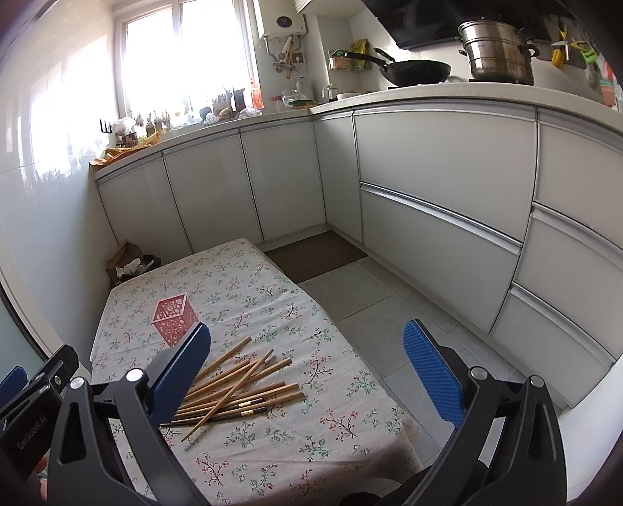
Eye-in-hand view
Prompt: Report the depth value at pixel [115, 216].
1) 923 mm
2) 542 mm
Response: 1) 923 mm

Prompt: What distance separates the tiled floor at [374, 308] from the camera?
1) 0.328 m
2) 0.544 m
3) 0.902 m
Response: 3) 0.902 m

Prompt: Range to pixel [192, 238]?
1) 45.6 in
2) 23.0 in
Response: 1) 45.6 in

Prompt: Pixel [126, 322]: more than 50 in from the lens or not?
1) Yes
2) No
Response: 2) No

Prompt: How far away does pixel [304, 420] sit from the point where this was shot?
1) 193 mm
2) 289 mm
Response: 2) 289 mm

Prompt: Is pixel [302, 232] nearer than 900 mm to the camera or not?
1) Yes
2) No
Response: 2) No

